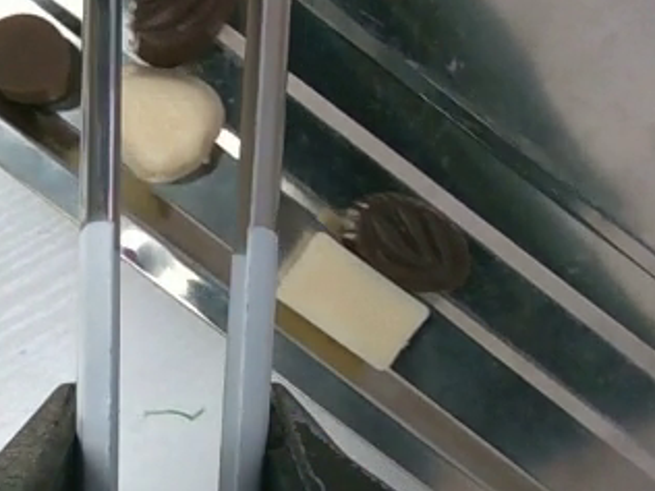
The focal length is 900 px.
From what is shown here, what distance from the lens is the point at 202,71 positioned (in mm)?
246

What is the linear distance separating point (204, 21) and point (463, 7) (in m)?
0.07

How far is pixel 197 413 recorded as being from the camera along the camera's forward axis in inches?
9.91

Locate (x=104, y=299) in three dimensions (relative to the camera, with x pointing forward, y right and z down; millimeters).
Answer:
(111, -28, 7)

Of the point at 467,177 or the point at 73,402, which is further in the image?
the point at 467,177

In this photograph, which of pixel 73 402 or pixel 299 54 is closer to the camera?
pixel 73 402

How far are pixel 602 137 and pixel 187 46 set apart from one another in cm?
11.5

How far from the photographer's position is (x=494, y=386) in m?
0.26

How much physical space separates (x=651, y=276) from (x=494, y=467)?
0.07 meters

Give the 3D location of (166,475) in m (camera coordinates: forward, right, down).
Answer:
(0.251, -0.046, 0.066)

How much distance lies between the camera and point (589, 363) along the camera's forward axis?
262mm

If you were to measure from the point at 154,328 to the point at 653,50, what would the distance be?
15.5 cm

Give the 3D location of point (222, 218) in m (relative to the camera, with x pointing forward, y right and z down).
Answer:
(0.249, -0.030, -0.007)

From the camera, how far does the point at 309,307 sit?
0.24 meters

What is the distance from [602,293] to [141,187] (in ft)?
0.43

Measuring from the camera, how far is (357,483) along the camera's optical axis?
0.10 meters

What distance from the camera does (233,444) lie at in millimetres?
111

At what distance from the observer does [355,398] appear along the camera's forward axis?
24.7 cm

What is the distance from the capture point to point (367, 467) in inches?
10.14

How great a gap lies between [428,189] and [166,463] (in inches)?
4.19
